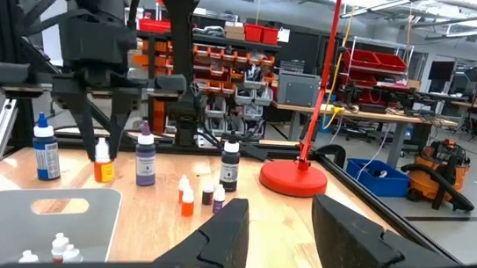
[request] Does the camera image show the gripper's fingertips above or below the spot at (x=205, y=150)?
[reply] Below
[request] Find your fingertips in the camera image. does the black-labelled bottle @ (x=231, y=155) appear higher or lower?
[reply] Higher
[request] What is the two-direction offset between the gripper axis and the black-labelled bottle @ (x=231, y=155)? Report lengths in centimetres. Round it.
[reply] Left: 5 cm; down: 12 cm
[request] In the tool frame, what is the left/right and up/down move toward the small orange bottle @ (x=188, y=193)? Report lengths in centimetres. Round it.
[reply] Left: 11 cm; down: 16 cm
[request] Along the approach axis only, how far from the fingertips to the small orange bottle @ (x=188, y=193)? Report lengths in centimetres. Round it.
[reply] About 30 cm
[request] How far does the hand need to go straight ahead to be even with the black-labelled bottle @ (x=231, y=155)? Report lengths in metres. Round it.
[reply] About 0.40 m
